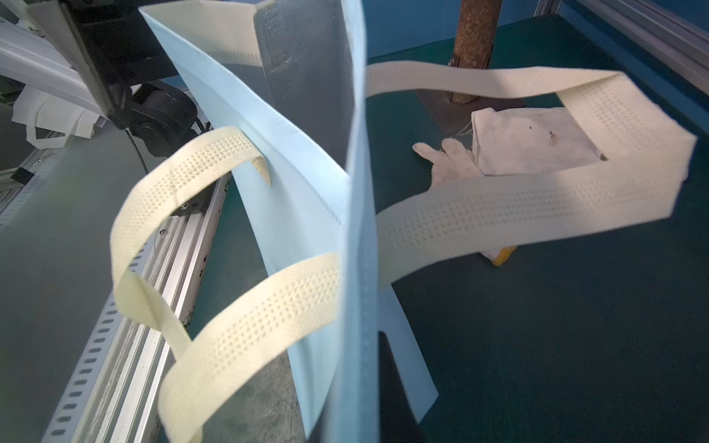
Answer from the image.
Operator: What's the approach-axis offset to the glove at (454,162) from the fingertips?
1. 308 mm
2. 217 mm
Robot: 1
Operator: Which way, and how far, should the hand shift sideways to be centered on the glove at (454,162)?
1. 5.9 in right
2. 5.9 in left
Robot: 1
